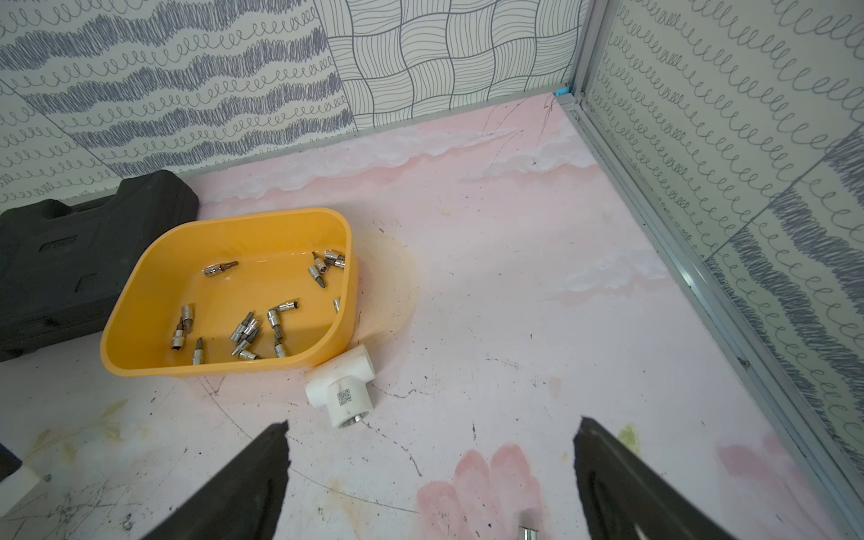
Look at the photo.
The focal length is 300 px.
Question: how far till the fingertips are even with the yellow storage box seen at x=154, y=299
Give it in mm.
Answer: Around 223 mm.

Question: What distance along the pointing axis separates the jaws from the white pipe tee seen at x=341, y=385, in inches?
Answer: Around 5.3 in.

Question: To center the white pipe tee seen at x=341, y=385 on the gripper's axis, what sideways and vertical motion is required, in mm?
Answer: Left 80 mm, then down 126 mm.

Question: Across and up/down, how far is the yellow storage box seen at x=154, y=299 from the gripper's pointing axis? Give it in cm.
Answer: Left 31.2 cm, then down 9.8 cm.

